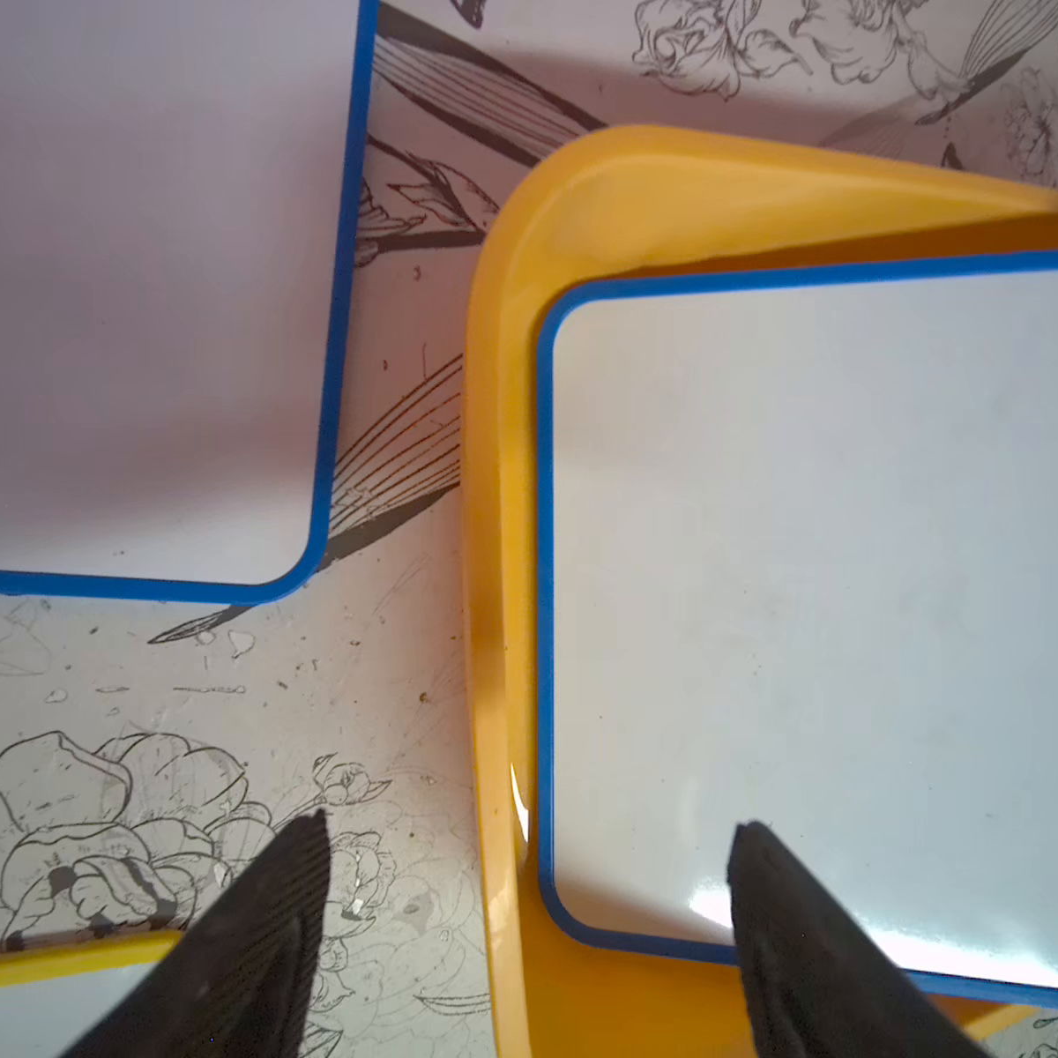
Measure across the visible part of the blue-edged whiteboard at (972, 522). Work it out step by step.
Physical size ≈ 20.6 cm
Edge pixels: (972, 261), (972, 995)
Size in pixels = 995 - 261 = 734 px
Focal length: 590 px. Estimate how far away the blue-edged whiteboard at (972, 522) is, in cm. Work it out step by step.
Depth = focal length · physical size / size in pixels = 590 · 20.6 / 734 = 16.6 cm
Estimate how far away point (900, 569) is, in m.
0.180
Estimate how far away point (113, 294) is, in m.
0.166
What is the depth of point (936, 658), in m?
0.180
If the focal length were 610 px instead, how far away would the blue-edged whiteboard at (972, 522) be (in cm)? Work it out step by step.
Depth = focal length · physical size / size in pixels = 610 · 20.6 / 734 = 17.1 cm
